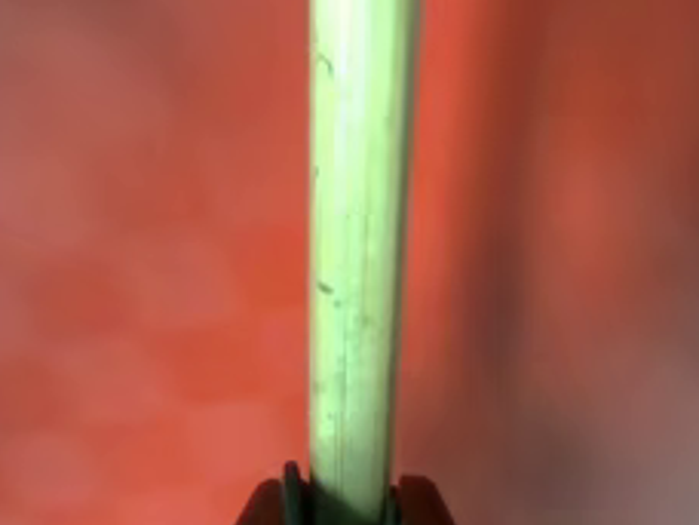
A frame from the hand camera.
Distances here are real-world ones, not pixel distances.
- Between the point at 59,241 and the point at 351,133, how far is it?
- 5.3 centimeters
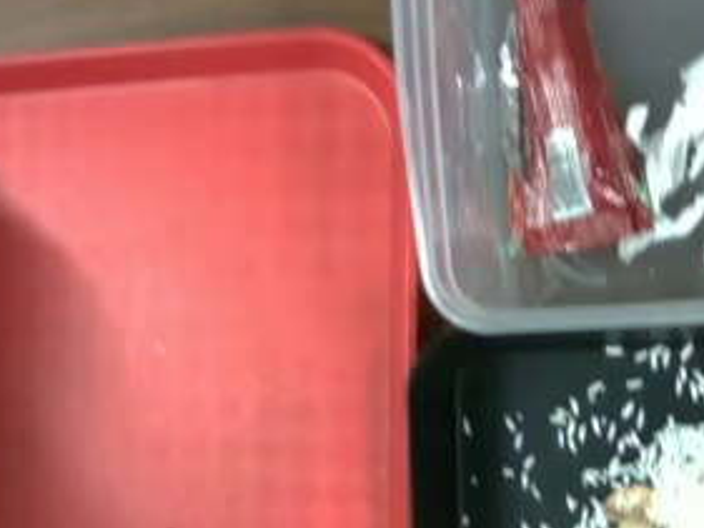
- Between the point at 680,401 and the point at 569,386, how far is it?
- 4.2 centimeters
